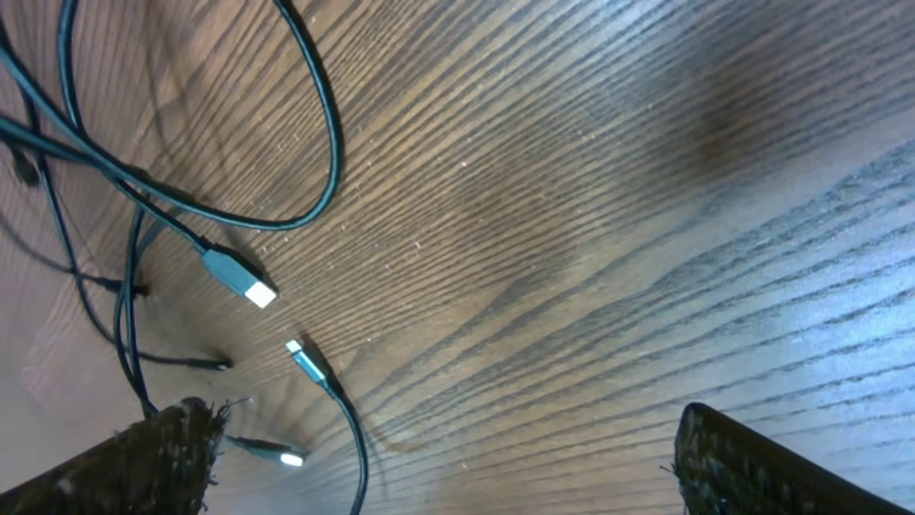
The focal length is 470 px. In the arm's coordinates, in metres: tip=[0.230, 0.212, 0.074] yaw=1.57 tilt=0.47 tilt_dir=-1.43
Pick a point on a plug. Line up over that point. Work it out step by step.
Plug: at (230, 266)
Going straight down, the gripper lands at: (564, 253)
Error right in the image ≈ -0.174 m
Error up in the image ≈ -0.047 m
Image right, in the arm's axes = (cos(yaw), sin(yaw)) = (cos(1.57), sin(1.57)) = (0.001, 1.000)
Image up, in the arm's axes = (-sin(yaw), cos(yaw)) = (-1.000, 0.001)
Move = error right * image right + error up * image up = -0.174 * (0.001, 1.000) + (-0.047) * (-1.000, 0.001) = (0.047, -0.174) m
Target = tip + move = (0.230, 0.212) + (0.047, -0.174) = (0.277, 0.038) m
Length of the move = sqrt(0.047^2 + (-0.174)^2) = 0.180 m
Already lined up (within 0.02 m)? 0.180 >= 0.02, so no
